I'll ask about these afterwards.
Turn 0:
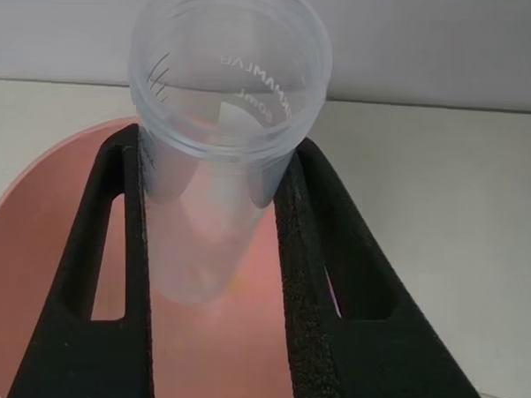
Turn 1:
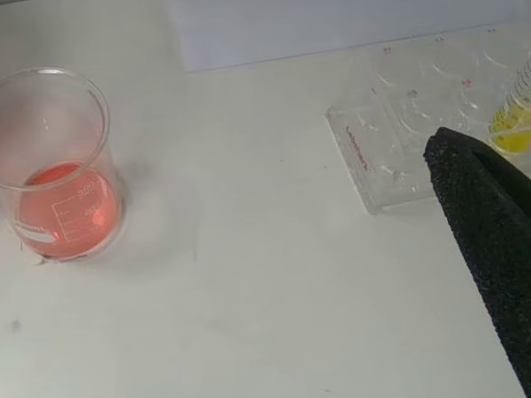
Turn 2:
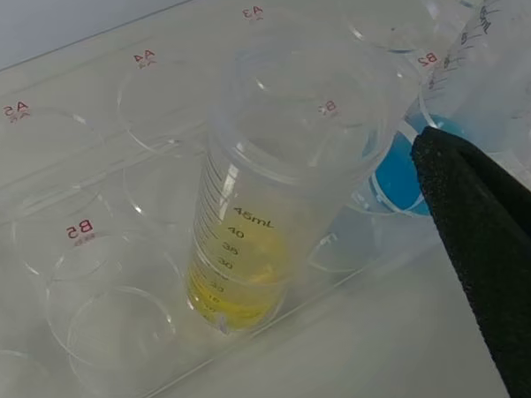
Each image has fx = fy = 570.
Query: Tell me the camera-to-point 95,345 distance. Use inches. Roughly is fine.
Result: Point 95,345 sits about 7 inches away.
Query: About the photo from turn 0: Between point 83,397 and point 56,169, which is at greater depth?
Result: Point 56,169 is the farther one.
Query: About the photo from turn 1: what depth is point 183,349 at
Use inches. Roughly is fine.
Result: I'd estimate 14 inches.
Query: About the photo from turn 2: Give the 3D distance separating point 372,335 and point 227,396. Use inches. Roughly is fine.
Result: I'd say 2 inches.
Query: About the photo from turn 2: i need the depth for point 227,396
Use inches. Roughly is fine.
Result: That's 8 inches.
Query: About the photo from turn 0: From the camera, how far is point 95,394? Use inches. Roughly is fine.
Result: It's about 3 inches away.
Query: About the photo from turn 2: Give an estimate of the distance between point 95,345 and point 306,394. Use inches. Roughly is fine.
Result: Best guess: 3 inches.
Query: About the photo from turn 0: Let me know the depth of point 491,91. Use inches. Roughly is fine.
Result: 14 inches or so.
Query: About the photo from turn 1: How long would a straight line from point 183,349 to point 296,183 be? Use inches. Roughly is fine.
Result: Approximately 6 inches.
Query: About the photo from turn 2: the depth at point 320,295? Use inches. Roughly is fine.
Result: Depth: 8 inches.
